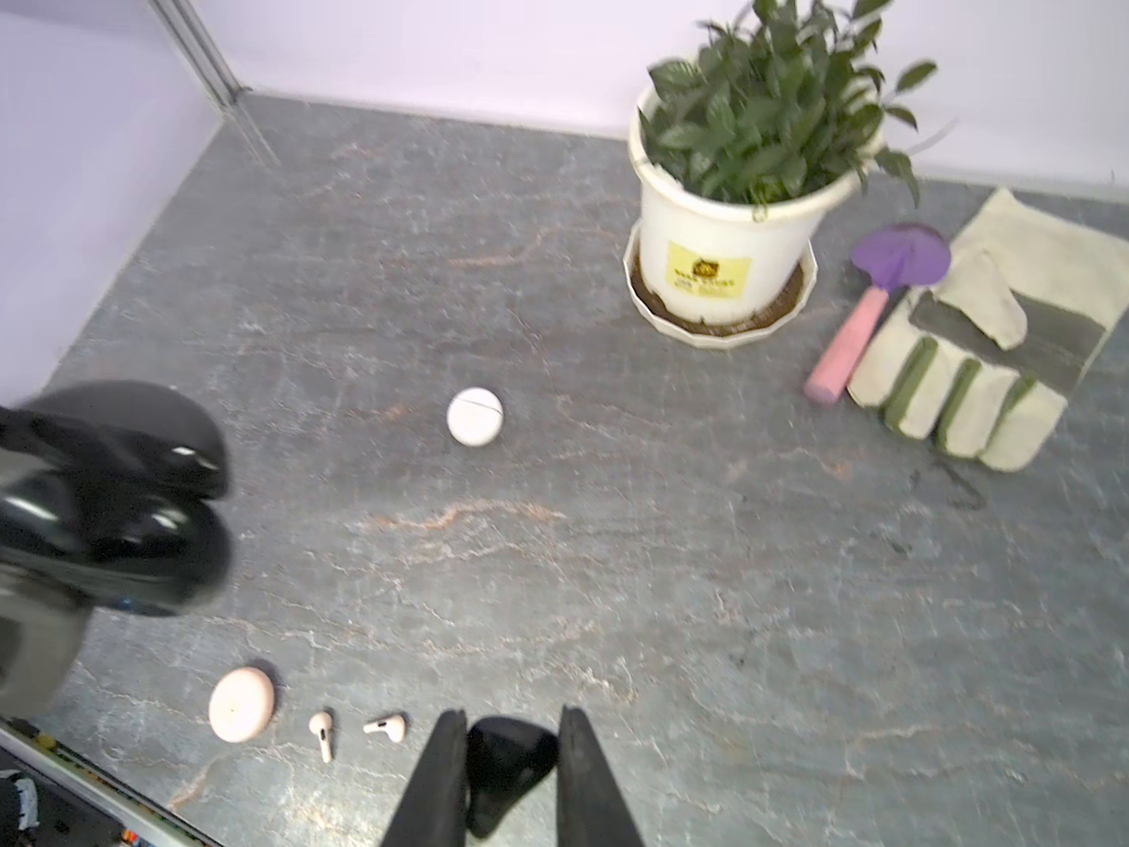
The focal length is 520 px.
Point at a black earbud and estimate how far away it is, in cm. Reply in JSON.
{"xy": [505, 771], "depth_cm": 9.5}
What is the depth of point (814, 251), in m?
0.487
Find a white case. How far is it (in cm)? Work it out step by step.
Pixel: (474, 417)
Edge pixels: (475, 387), (475, 447)
Apparent size = 447 − 387 = 60 px
Physical size ≈ 5.2 cm
Distance = focal length × physical size ÷ apparent size = 520 × 5.2 ÷ 60 = 45.1 cm
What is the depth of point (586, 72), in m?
0.565
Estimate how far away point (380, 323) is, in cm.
53.6
